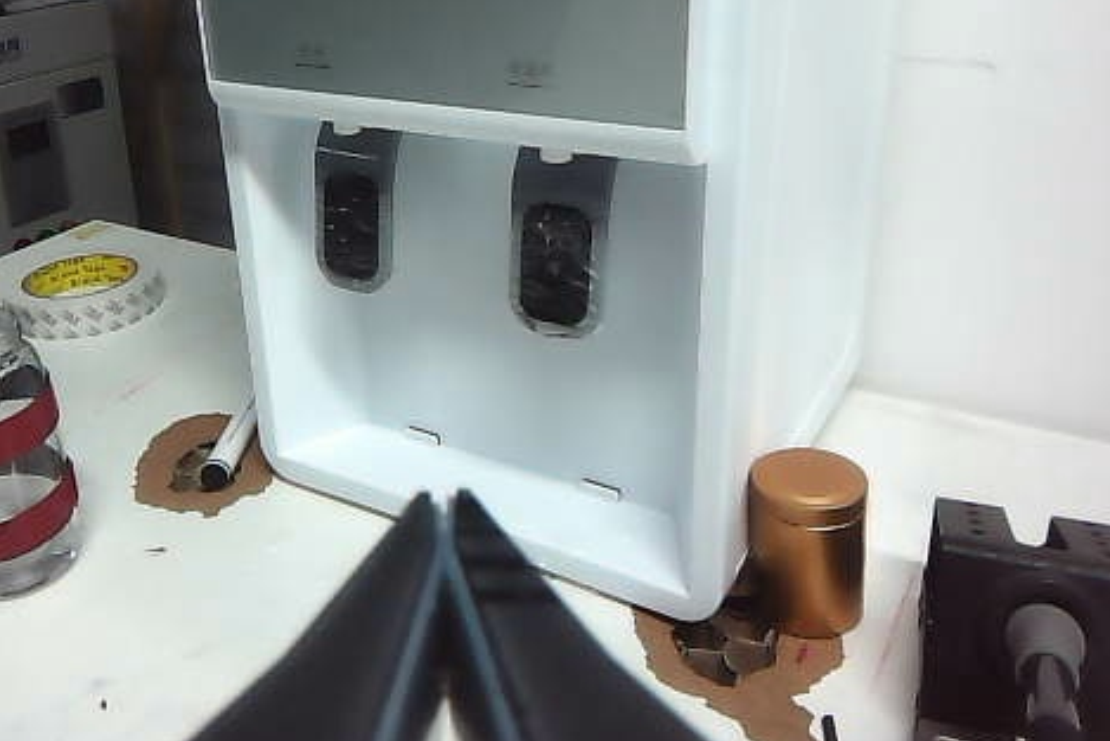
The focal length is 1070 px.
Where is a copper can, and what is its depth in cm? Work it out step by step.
Location: (805, 500)
Edge pixels: (808, 448), (808, 635)
Size in the image = 635 - 448 = 187 px
Real size ~ 7.7 cm
Depth = focal length * real size / size in the image = 1070 * 7.7 / 187 = 44.1 cm
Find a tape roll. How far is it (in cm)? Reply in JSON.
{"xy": [81, 297], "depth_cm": 75.9}
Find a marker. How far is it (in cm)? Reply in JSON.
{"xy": [216, 474], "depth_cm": 57.6}
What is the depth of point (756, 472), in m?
0.456
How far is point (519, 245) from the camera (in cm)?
44.0
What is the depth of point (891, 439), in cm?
59.2
